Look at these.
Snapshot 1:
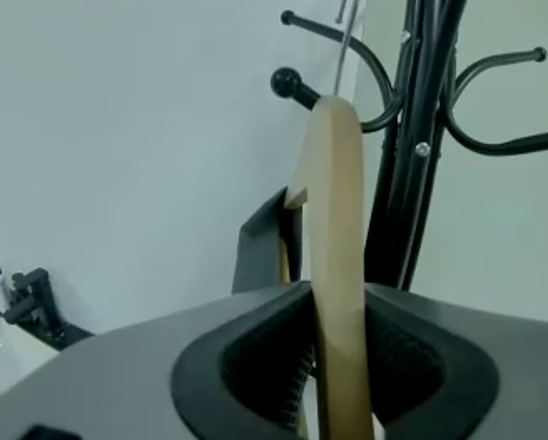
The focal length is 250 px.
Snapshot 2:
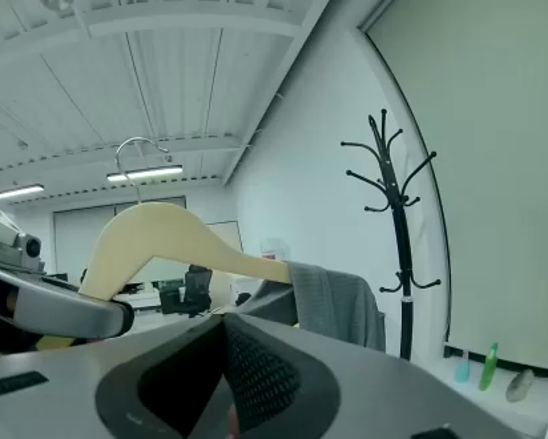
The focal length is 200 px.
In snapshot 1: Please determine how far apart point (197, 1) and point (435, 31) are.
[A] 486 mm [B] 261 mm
[A]
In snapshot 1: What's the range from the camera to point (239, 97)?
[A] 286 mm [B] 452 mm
[B]
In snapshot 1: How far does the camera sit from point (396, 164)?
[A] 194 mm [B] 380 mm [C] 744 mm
[A]
